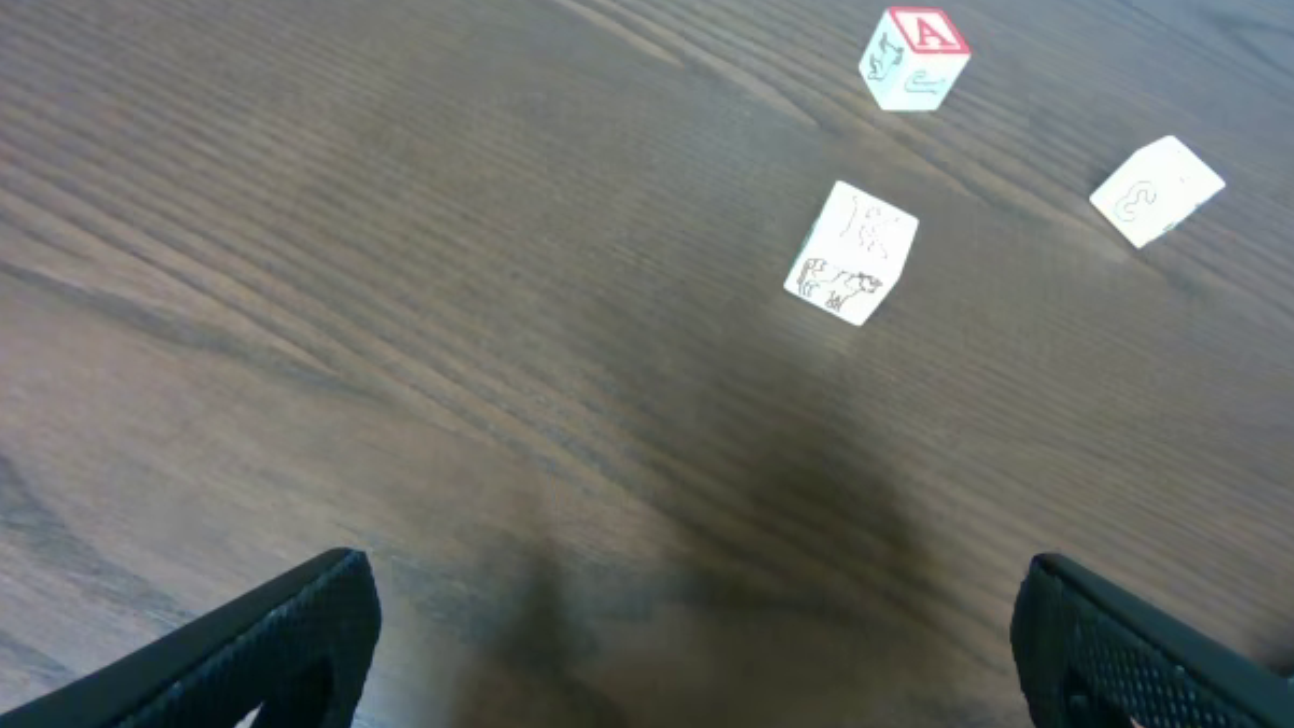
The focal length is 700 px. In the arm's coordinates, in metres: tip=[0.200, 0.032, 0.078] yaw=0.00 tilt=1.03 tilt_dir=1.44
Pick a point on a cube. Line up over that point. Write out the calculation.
Cube: pixel (1165, 182)
Spot straight below the gripper: (602, 672)
Gap right in the picture ≈ 0.209 m
Gap up in the picture ≈ 0.184 m
Picture right, in the arm's axes = (cos(yaw), sin(yaw)) = (cos(0.00), sin(0.00)) = (1.000, 0.000)
Picture up, in the arm's axes = (-sin(yaw), cos(yaw)) = (0.000, 1.000)
Move = gap right × picture right + gap up × picture up = 0.209 × (1.000, 0.000) + 0.184 × (0.000, 1.000) = (0.209, 0.184) m
Goal = tip + move = (0.200, 0.032) + (0.209, 0.184) = (0.409, 0.216) m
Distance to move = √(0.209² + 0.184²) = 0.278 m
Lined up before moving (within 0.02 m)? 0.278 ≥ 0.02, so no
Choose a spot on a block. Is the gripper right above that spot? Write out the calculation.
Block: pixel (849, 266)
Spot straight below the gripper: (602, 672)
Gap right in the picture ≈ 0.065 m
Gap up in the picture ≈ 0.116 m
Picture right, in the arm's axes = (cos(yaw), sin(yaw)) = (cos(0.00), sin(0.00)) = (1.000, 0.000)
Picture up, in the arm's axes = (-sin(yaw), cos(yaw)) = (0.000, 1.000)
Move = gap right × picture right + gap up × picture up = 0.065 × (1.000, 0.000) + 0.116 × (0.000, 1.000) = (0.065, 0.116) m
Goal = tip + move = (0.200, 0.032) + (0.065, 0.116) = (0.265, 0.148) m
Distance to move = √(0.065² + 0.116²) = 0.133 m
Lined up (within 0.02 m)? 0.133 ≥ 0.02, so no
